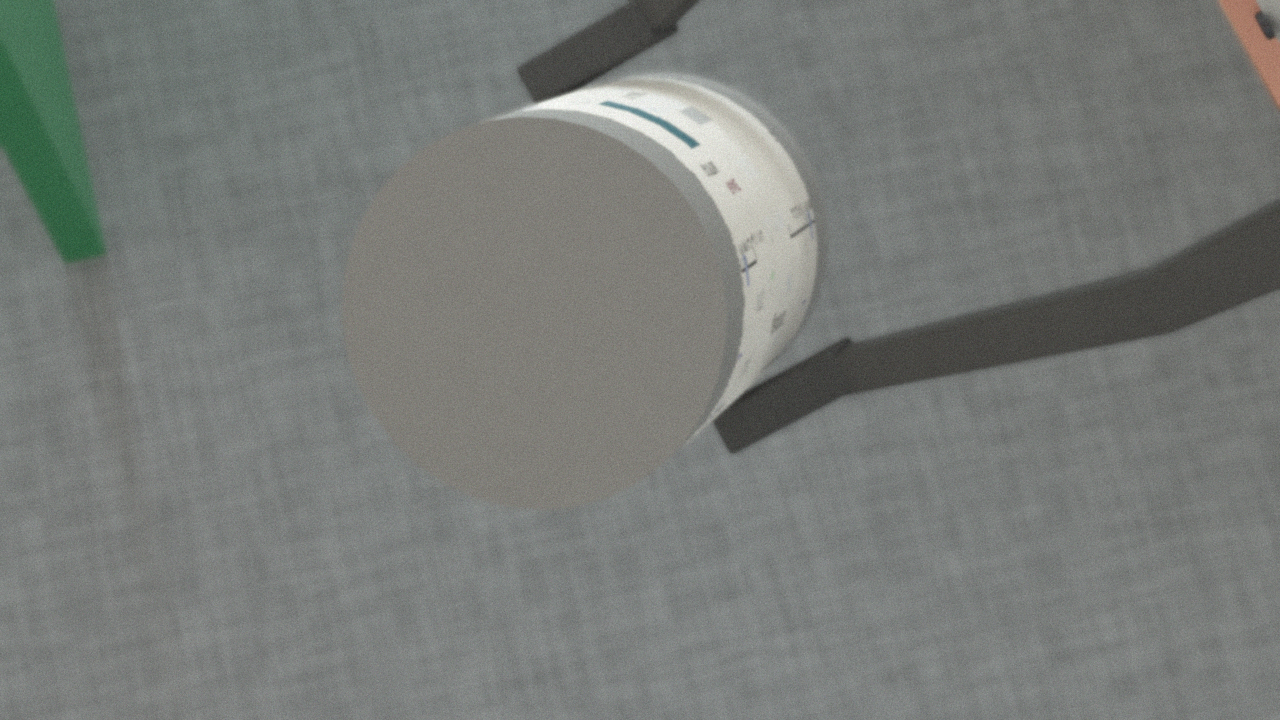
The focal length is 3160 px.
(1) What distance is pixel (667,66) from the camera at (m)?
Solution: Approx. 1.48 metres
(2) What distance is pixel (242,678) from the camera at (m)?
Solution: Approx. 1.40 metres
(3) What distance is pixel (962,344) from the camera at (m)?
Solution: Approx. 0.54 metres
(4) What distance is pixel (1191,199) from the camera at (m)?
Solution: Approx. 1.46 metres
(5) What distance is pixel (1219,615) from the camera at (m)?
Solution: Approx. 1.40 metres
